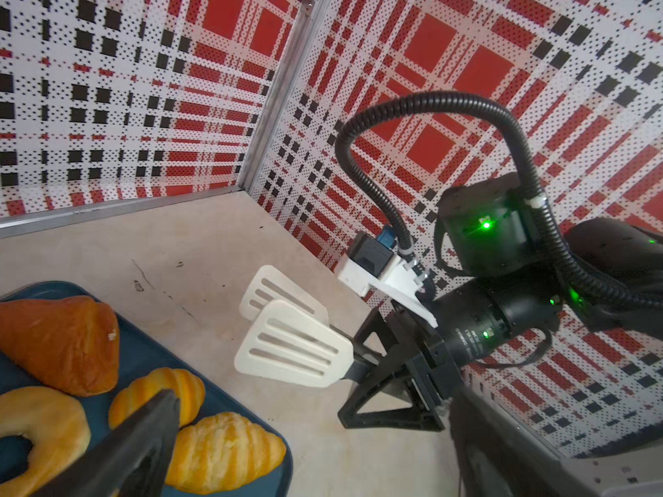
How far off is the spot at x=635, y=40 from whoever took this picture?
[1] 203mm
[2] 437mm
[3] 2035mm
[4] 943mm
2
Estimate depth: the spot at x=46, y=191.
[1] 420mm
[2] 266mm
1
Give the 3D distance separating the spot at x=549, y=42 and the spot at x=635, y=40.
[1] 25mm
[2] 51mm
[3] 214mm
[4] 105mm
4
Less than 220mm between the lens and the spot at x=103, y=127?
[1] No
[2] Yes
1
Can you see whether the spot at x=517, y=237 or the spot at x=549, y=42 is farther from the camera?
[1] the spot at x=549, y=42
[2] the spot at x=517, y=237
1
Give me the range from the camera to the spot at x=271, y=99.
[1] 678mm
[2] 1460mm
1
Give the depth of the spot at x=3, y=155 relative to the camera.
[1] 194mm
[2] 107mm
[3] 636mm
[4] 351mm
4
